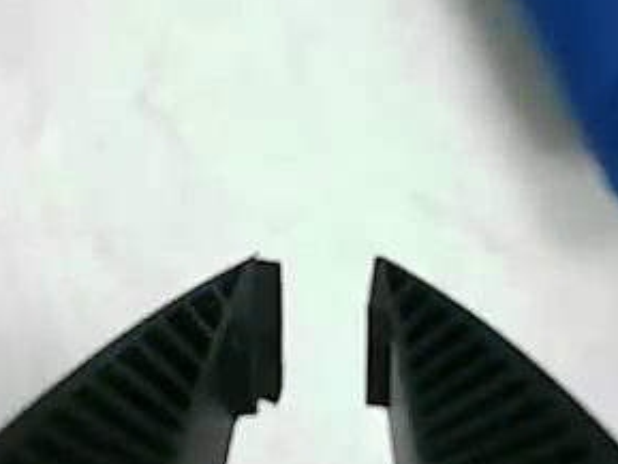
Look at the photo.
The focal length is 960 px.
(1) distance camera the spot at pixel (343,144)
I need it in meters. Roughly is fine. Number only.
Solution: 0.23
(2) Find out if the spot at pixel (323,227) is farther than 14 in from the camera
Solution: no
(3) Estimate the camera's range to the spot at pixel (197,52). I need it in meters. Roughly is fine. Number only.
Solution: 0.22
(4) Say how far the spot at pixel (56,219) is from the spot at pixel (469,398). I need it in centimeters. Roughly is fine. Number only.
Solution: 15
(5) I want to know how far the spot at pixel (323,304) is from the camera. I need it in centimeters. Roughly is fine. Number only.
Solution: 24
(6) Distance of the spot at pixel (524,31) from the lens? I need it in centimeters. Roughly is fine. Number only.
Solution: 21
